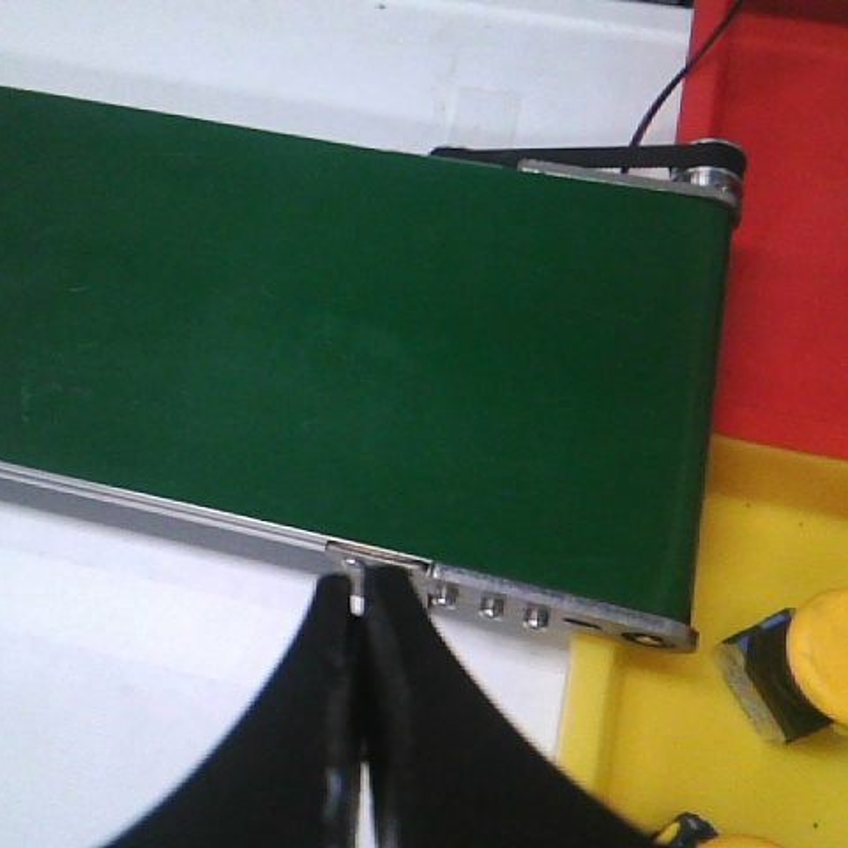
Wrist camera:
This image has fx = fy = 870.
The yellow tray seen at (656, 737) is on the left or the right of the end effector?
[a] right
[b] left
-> a
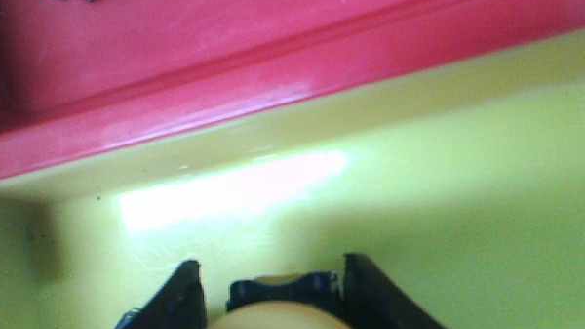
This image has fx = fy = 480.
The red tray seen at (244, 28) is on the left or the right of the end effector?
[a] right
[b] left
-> b
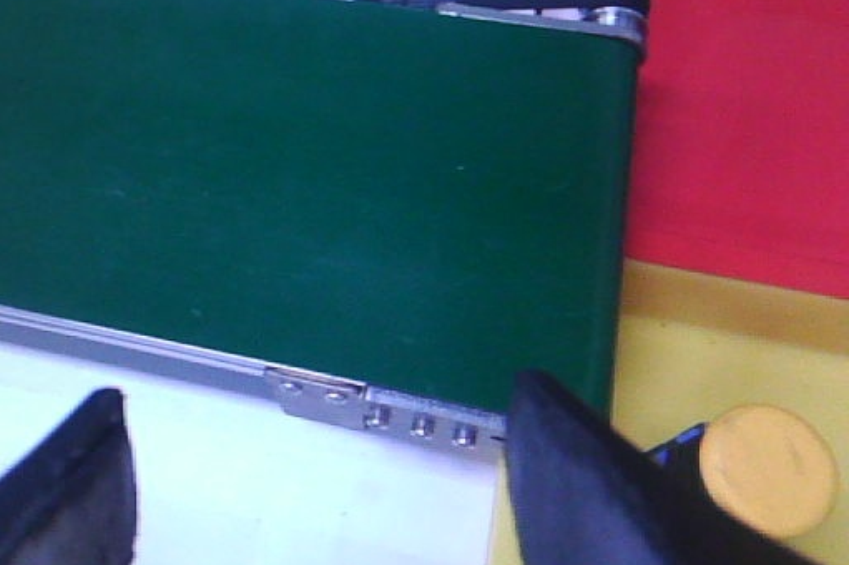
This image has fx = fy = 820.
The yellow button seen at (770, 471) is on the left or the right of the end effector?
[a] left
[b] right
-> b
